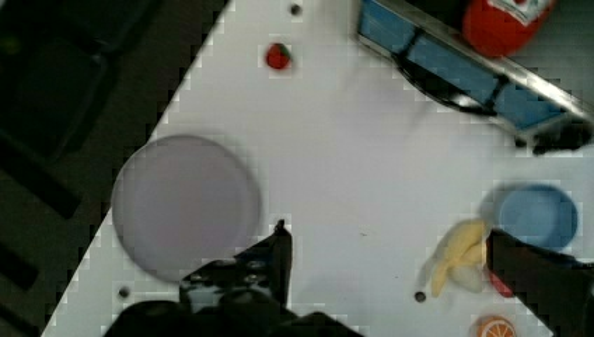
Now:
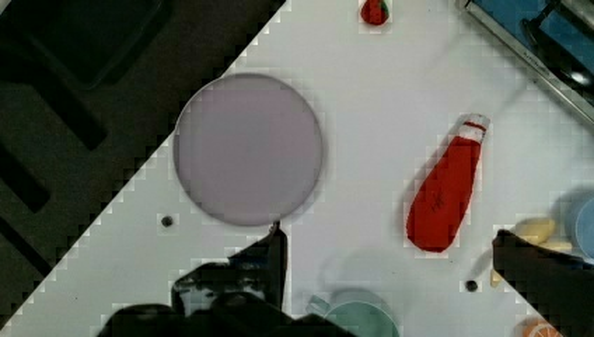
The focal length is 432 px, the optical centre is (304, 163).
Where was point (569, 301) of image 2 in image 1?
on the gripper
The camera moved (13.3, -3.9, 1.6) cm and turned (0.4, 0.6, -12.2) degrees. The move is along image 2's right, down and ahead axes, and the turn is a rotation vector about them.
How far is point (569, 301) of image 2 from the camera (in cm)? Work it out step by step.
In image 1: it moves with the camera, so can't triangulate
Depth by eye ≈ 12.4 cm
